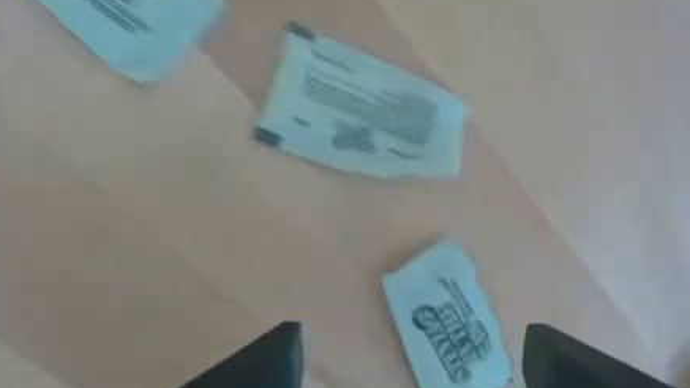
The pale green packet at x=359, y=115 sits 5.7 inches from the camera.
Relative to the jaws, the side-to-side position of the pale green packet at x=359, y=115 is 0.5 inches left.
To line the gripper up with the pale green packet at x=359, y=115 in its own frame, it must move 1.7 inches up.
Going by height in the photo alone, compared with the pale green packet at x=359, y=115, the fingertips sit lower.
